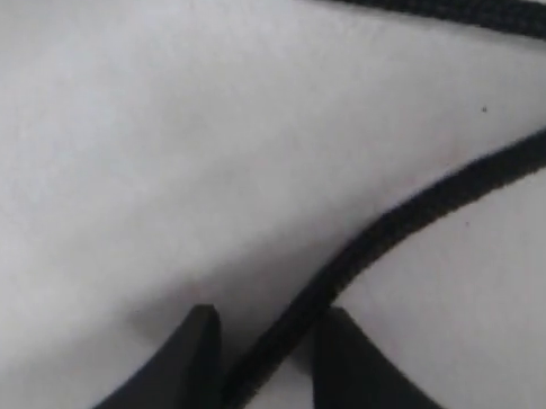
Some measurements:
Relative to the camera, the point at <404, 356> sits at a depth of 125 mm.
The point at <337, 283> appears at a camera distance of 118 mm.
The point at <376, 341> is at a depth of 124 mm.
